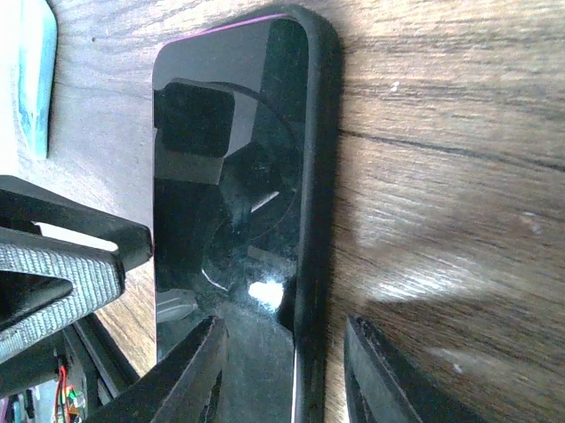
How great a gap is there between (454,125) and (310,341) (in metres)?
0.067

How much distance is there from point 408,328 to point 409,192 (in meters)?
0.034

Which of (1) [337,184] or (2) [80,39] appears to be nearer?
(1) [337,184]

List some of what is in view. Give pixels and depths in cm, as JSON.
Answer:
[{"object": "phone", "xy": [229, 177], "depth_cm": 11.1}]

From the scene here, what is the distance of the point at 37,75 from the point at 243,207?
0.303m

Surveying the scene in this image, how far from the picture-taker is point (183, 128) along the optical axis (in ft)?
0.414

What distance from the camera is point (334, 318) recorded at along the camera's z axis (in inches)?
4.05

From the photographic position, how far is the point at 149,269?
0.651 feet

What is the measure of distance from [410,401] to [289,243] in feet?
0.163

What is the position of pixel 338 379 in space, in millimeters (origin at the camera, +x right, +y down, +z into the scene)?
(17, 51, 105)

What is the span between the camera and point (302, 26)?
8.5 centimetres

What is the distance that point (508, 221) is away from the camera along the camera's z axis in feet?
0.224

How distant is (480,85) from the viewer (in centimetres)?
6.9

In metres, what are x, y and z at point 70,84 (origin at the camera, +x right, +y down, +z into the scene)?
(-0.168, -0.100, 0.271)

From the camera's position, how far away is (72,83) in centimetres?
26.7

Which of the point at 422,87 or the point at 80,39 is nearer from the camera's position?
the point at 422,87

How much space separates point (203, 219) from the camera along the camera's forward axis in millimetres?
124

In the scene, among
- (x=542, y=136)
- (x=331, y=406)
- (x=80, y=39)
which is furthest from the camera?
(x=80, y=39)
